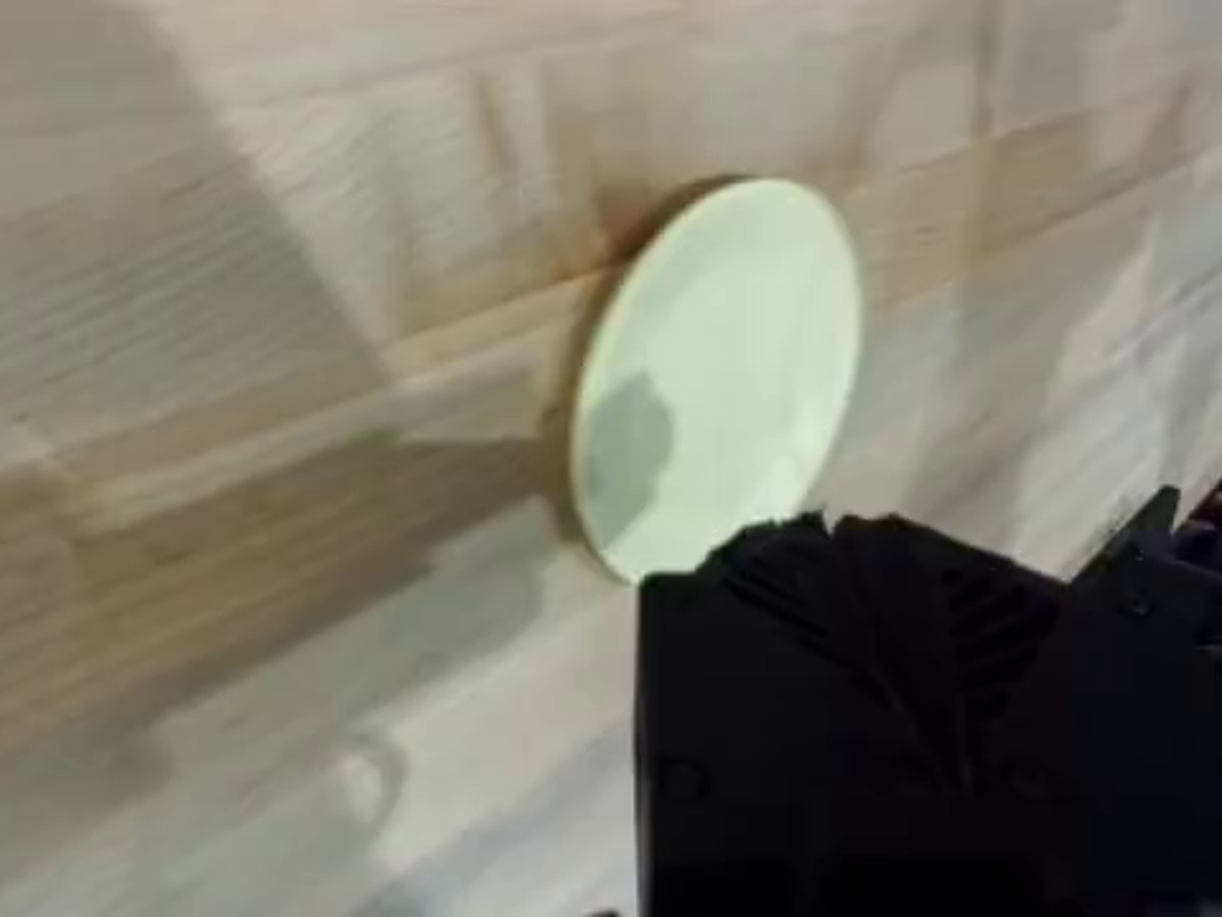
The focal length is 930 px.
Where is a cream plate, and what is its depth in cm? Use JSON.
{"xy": [719, 370], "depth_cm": 25.2}
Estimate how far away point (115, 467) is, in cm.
15.4
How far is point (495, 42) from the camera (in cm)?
17.5
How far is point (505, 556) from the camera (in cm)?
22.5
